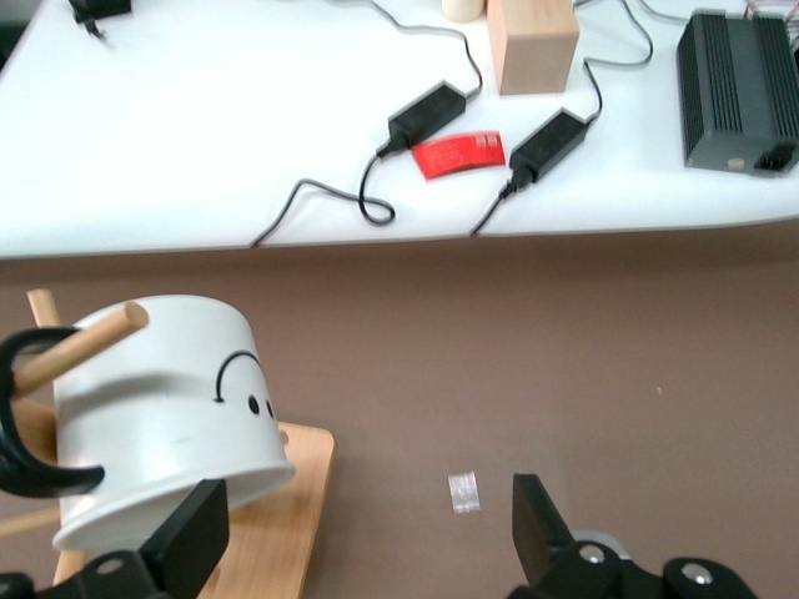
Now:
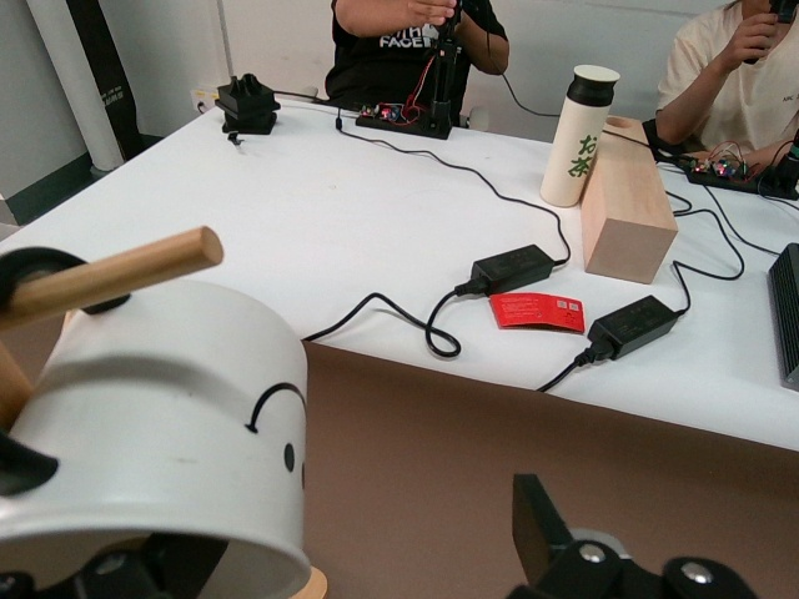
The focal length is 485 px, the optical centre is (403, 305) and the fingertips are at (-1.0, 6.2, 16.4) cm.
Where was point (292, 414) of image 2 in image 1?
[246, 373]
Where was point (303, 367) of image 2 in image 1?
[244, 329]
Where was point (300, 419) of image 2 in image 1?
[253, 373]
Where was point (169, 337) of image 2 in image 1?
[134, 358]
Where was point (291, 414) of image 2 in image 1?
[245, 374]
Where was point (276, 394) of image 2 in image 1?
[229, 365]
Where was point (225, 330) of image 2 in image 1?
[172, 335]
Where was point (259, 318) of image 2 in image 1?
[195, 315]
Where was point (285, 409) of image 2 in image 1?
[239, 373]
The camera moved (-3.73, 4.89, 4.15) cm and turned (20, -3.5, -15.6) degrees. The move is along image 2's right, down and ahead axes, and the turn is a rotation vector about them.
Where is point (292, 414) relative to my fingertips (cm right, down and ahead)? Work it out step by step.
Match in image 1: (246, 373)
Lens distortion: small
With the camera's turn undone = (246, 373) rotated by (-20, 3.5, 15.6) degrees = (226, 510)
Parallax in y = 510 − 414 = 96 px
Pixels from centre = 510 − 305 = 205 px
Depth = (focal length × move down − pixels from centre × move ahead) ÷ parallax = (485 × 4.89 − 205 × 4.15) ÷ 96 = (2371.65 − 850.75) ÷ 96 = 1520.9 ÷ 96 = 15.8 cm
Right of the camera = (x − centre x) × depth ÷ focal length = (292 − 403) × 15.8 ÷ 485 = -3.6 cm
Down from the camera = (y − centre y) × depth ÷ focal length = (414 − 305) × 15.8 ÷ 485 = 3.6 cm
From the fingertips = (right, down, depth) − fingertips = (-3.6, 3.6, 15.8) − (-1.0, 6.2, 16.4) = (-2.6, -2.6, -0.6) cm
Would the fingertips close on that exact spot? no
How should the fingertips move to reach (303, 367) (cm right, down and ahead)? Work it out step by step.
Match in image 1: (244, 329)
Lens distortion: small
With the camera's turn undone = (244, 329) rotated by (-20, 3.5, 15.6) degrees = (243, 461)
Parallax in y = 461 − 367 = 94 px
Pixels from centre = 461 − 305 = 156 px
Depth = (focal length × move down − pixels from centre × move ahead) ÷ parallax = (485 × 4.89 − 156 × 4.15) ÷ 94 = (2371.65 − 647.4) ÷ 94 = 1724.25 ÷ 94 = 18.3 cm
Right of the camera = (x − centre x) × depth ÷ focal length = (303 − 403) × 18.3 ÷ 485 = -3.8 cm
Down from the camera = (y − centre y) × depth ÷ focal length = (367 − 305) × 18.3 ÷ 485 = 2.3 cm
From the fingertips = (right, down, depth) − fingertips = (-3.8, 2.3, 18.3) − (-1.0, 6.2, 16.4) = (-2.8, -3.9, 1.9) cm
Would the fingertips close on that exact spot? no
